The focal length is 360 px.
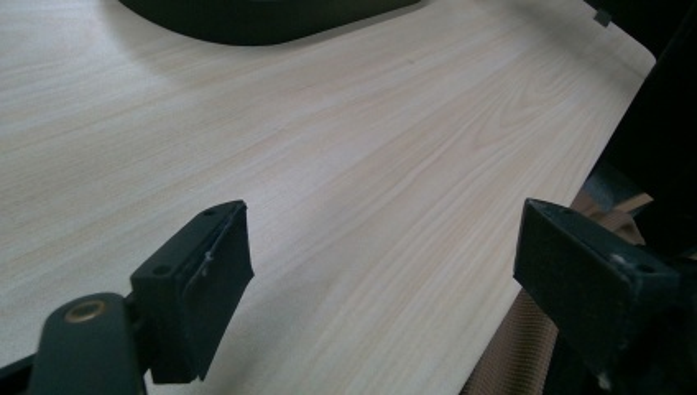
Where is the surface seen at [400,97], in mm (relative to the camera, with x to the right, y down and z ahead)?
(34, -67, 238)

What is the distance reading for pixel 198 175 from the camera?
16.1cm

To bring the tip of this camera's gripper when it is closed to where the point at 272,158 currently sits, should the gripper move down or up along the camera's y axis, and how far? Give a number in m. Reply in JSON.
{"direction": "up", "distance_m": 0.027}

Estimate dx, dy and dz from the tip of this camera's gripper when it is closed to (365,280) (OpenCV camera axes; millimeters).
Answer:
(-2, 30, 47)

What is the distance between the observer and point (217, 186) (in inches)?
6.35

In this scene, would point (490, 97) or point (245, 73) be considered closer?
point (245, 73)

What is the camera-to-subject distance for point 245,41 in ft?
0.69

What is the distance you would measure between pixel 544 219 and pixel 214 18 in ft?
0.63

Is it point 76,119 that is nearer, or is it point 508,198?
point 76,119

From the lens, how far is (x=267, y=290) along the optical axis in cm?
14.5

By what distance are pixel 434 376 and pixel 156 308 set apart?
0.12 metres

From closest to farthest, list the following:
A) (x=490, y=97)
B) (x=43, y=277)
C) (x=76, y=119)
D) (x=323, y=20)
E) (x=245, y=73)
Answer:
(x=43, y=277)
(x=76, y=119)
(x=245, y=73)
(x=323, y=20)
(x=490, y=97)

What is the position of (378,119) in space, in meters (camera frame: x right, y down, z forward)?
(0.019, -0.048, 0.220)

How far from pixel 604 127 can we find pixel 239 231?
13.42 inches

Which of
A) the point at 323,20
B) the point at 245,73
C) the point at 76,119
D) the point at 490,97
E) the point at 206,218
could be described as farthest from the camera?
the point at 490,97

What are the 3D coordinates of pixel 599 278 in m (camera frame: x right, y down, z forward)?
(0.048, 0.015, 0.068)

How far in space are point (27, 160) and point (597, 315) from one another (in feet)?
0.63

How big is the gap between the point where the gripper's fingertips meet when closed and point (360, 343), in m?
0.06

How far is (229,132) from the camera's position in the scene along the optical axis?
17.9 centimetres

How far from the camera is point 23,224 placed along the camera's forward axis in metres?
0.13

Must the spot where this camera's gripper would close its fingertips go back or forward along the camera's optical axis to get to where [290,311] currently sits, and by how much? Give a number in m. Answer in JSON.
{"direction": "forward", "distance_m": 0.030}

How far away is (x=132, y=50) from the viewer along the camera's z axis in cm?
18.4

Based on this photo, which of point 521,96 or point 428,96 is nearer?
point 428,96

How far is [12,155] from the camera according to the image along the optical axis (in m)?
0.14

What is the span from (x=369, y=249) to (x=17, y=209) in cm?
13.9

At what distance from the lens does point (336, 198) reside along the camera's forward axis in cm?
17.9

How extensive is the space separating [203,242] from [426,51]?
256 mm
